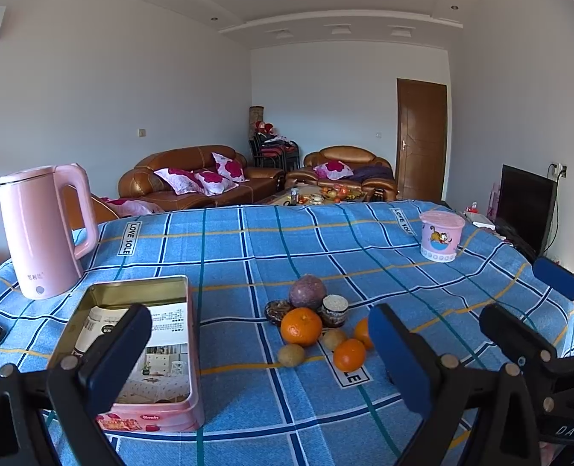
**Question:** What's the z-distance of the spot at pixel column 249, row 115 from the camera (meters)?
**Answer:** Approx. 4.432 meters.

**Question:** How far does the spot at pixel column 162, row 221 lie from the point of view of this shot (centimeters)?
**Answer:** Approx. 50.6 centimeters.

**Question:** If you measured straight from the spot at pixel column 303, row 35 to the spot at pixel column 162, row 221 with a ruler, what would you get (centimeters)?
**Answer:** Approx. 442.5 centimeters.

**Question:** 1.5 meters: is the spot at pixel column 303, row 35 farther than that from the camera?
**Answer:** Yes.

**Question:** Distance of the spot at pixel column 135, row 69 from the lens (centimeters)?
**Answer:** Approx. 207.3 centimeters.

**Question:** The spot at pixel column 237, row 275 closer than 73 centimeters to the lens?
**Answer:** Yes.

